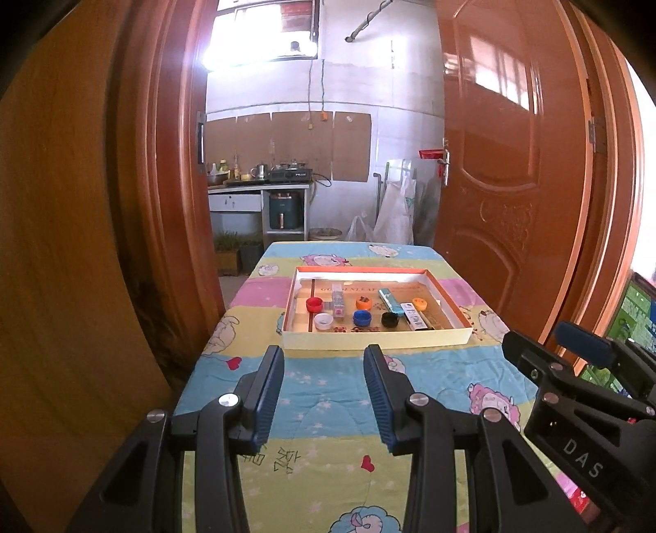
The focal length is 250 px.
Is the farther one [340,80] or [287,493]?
[340,80]

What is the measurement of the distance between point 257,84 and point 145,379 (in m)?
2.497

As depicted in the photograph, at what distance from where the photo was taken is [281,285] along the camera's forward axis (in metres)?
0.531

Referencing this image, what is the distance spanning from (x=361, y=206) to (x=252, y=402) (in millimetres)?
2320

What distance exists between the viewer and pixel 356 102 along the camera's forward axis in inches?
71.10

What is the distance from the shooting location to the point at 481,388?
279 mm

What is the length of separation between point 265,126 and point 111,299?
7.489 ft

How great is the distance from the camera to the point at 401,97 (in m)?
1.765

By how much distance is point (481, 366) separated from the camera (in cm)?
31.6

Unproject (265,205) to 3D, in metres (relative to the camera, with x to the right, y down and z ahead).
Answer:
(-0.455, -0.613, 1.795)

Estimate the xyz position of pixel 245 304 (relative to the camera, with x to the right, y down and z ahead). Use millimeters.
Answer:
(-151, 35, 457)

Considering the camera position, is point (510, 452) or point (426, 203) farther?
point (426, 203)

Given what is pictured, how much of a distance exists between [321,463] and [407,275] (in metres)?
0.440

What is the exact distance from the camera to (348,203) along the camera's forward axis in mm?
2220

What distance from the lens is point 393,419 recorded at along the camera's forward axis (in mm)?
72

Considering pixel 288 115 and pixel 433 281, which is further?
pixel 288 115

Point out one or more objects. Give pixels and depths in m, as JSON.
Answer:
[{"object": "pastel cartoon-sheep cloth", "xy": [328, 410], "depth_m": 0.268}, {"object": "kitchen counter", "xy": [287, 186], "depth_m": 1.661}]

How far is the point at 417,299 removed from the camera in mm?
458
